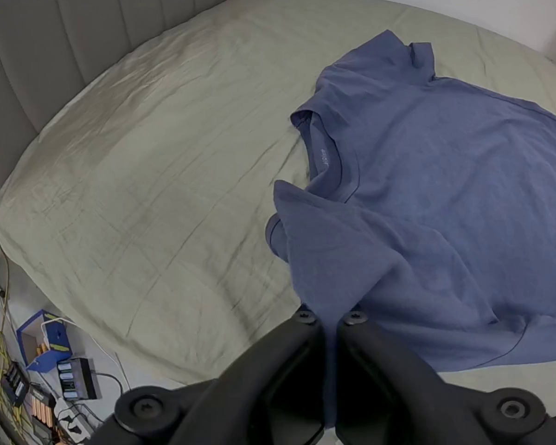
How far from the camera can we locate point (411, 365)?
0.204ft

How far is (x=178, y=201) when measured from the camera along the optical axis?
0.893 ft

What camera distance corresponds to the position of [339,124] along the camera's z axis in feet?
0.951

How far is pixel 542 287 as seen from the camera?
16.9 cm

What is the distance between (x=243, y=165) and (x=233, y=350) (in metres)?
0.188

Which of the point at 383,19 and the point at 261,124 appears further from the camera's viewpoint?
the point at 383,19

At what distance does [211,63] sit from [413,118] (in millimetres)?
375

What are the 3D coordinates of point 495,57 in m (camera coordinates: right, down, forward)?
(0.583, -0.447, 0.445)

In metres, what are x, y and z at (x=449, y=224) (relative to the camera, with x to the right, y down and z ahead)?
(0.169, 0.006, 0.225)

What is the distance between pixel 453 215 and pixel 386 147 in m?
0.111

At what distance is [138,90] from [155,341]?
418 millimetres

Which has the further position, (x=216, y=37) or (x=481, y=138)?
(x=216, y=37)

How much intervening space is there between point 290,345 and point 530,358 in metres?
0.245

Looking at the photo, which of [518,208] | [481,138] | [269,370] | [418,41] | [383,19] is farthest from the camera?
[383,19]

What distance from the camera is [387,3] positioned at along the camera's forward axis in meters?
0.657

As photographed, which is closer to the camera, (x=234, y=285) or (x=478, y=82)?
(x=234, y=285)

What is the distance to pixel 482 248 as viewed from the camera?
20.7 cm

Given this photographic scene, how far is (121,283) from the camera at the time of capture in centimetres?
23.0

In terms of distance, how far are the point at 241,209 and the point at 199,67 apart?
332 mm

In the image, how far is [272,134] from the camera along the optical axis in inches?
12.26

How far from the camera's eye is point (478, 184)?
24.1cm

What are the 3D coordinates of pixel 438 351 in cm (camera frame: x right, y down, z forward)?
(10.9, 9.9, 15.3)

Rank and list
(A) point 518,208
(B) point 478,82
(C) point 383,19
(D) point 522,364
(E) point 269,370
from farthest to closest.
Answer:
(C) point 383,19 > (B) point 478,82 > (A) point 518,208 > (D) point 522,364 > (E) point 269,370
